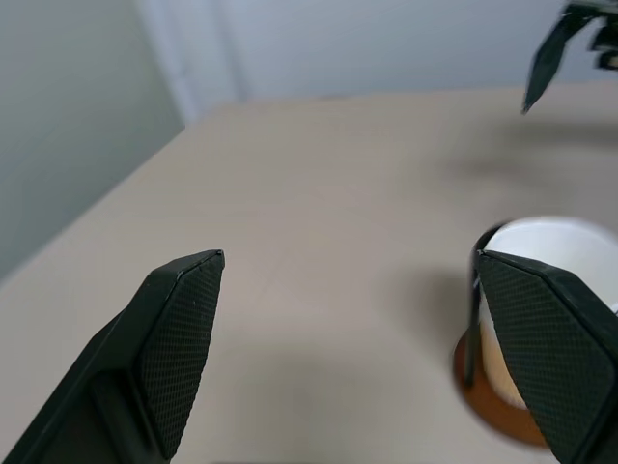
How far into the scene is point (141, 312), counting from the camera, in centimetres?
Around 6.6 centimetres.
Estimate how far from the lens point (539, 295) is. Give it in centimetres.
Around 7.6 centimetres.
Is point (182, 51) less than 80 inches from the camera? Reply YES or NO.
YES
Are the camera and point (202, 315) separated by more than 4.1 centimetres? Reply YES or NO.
YES
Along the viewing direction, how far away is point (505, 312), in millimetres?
It's roughly 90 millimetres from the lens.
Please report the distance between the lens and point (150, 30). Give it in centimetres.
Estimated at 95.5 centimetres.
